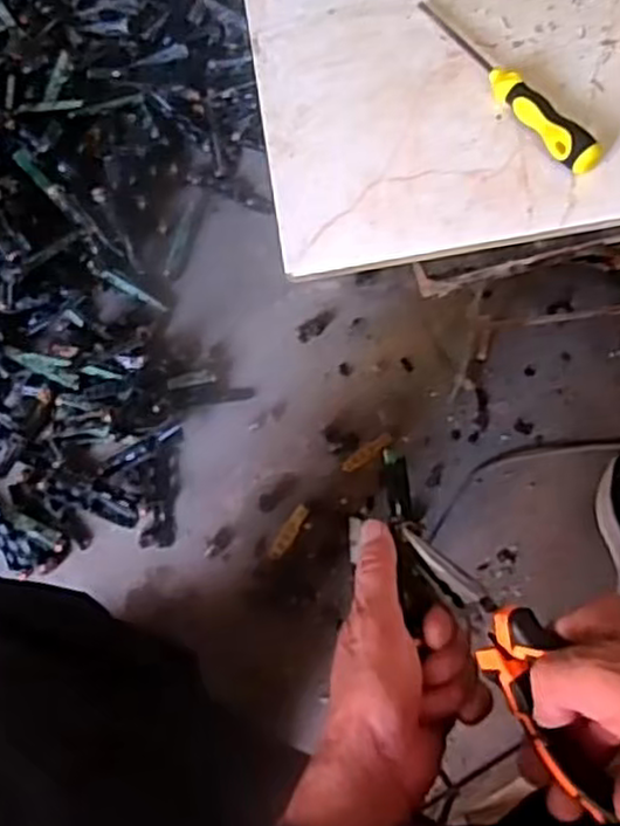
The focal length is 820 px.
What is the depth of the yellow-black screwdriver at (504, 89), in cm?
50.6
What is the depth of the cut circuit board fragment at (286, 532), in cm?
87.8
